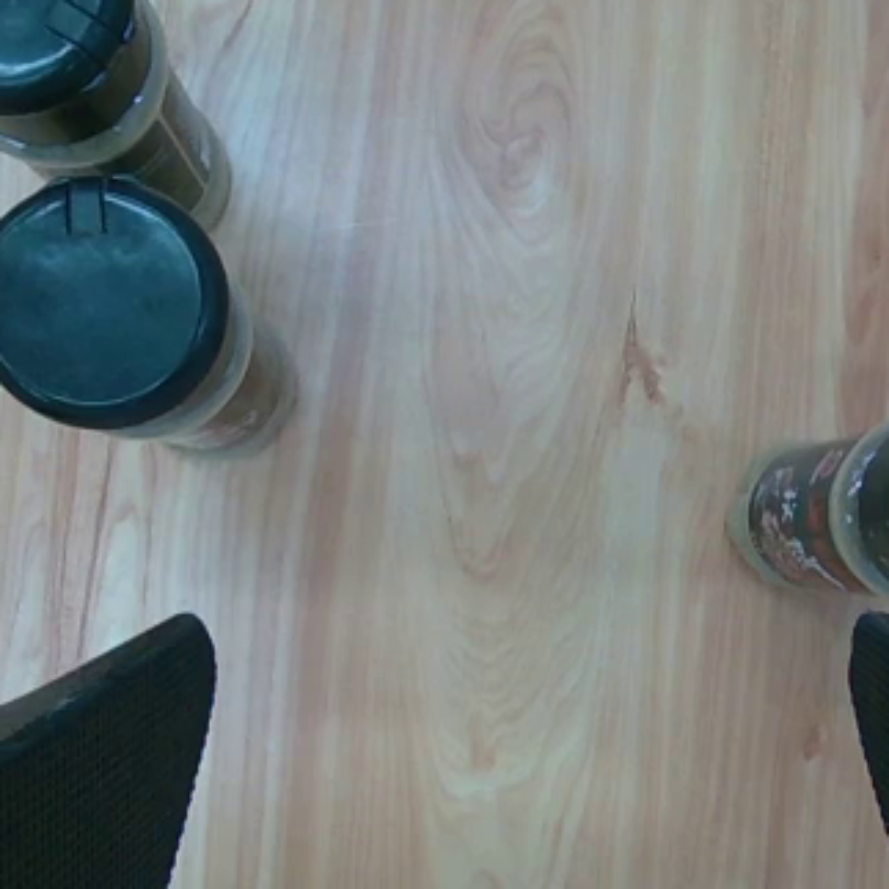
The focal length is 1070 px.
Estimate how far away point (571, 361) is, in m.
0.284
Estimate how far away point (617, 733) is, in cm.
28.4
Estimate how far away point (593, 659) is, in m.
0.284
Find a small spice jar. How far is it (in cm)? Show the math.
Pixel: (114, 320)
Edges: (27, 403), (224, 267)
Span in the image = sqrt((224 - 27)^2 + (403 - 267)^2) = 239 px
Actual span ≈ 3.8 cm
Depth = focal length * actual span / span in the image = 1070 * 3.8 / 239 = 17.0 cm
